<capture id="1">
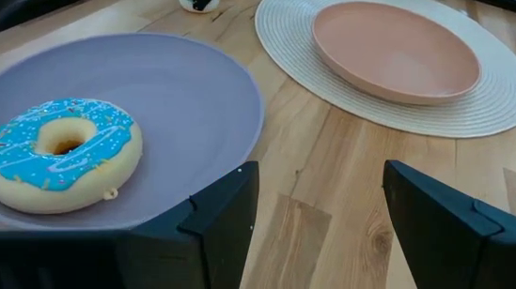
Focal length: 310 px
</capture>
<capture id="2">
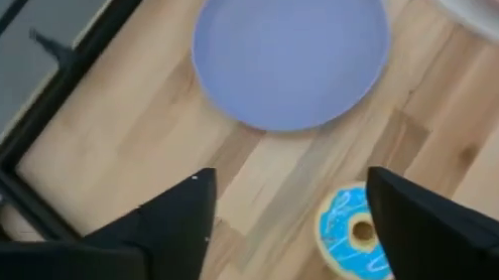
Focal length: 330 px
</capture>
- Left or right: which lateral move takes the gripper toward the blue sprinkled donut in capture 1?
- left
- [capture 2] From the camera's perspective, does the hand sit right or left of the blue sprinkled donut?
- left
